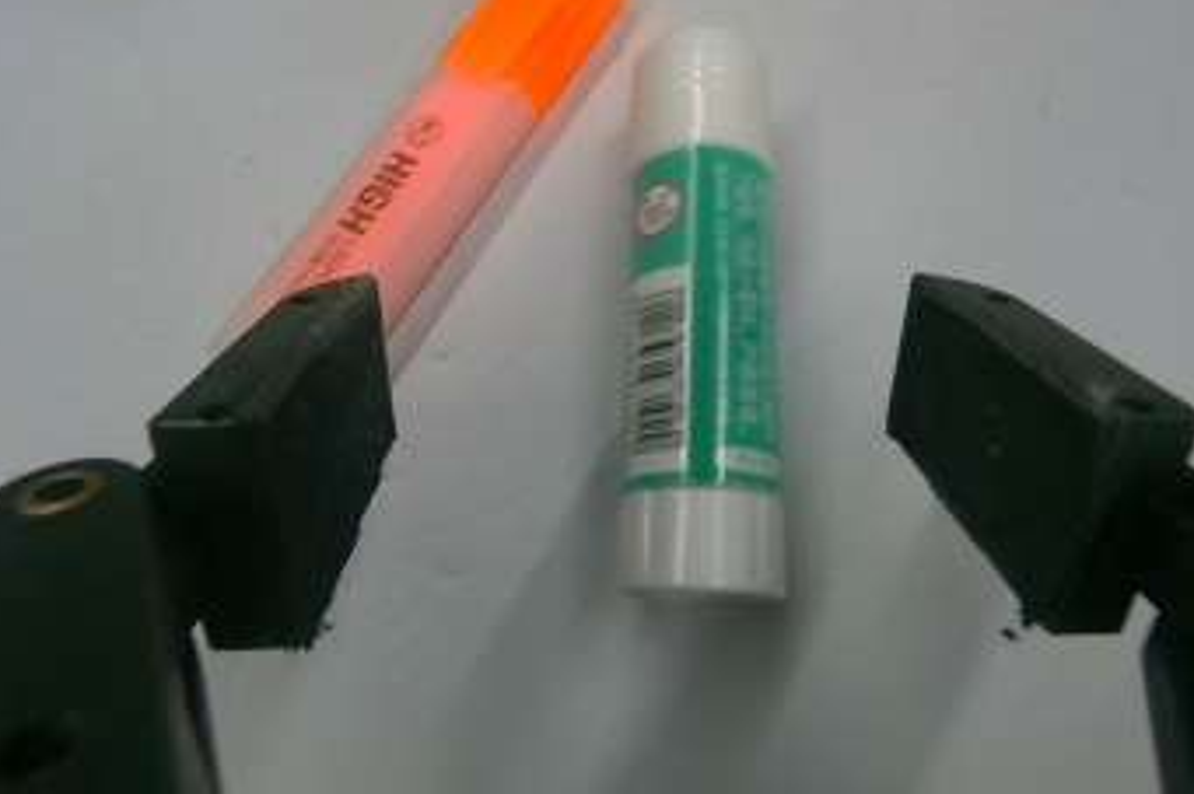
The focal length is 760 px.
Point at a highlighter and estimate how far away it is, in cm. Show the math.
Location: (439, 166)
Endpoints: (387, 128), (480, 202)
Size in the image = sqrt((480 - 387)^2 + (202 - 128)^2) = 119 px
True size: about 2.3 cm
Distance from the camera = focal length * true size / size in the image = 760 * 2.3 / 119 = 14.7 cm
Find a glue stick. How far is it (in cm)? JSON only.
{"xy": [702, 323], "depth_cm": 11.5}
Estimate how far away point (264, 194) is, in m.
0.163
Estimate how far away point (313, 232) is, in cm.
14.1
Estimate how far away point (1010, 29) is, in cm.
15.7
